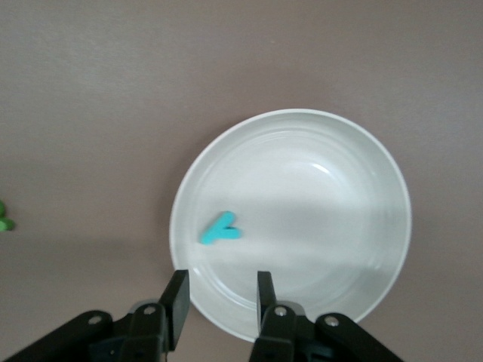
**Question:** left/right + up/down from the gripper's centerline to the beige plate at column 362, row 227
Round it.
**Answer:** right: 12 cm, up: 1 cm

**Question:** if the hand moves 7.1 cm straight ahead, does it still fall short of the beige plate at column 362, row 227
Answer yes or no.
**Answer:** yes

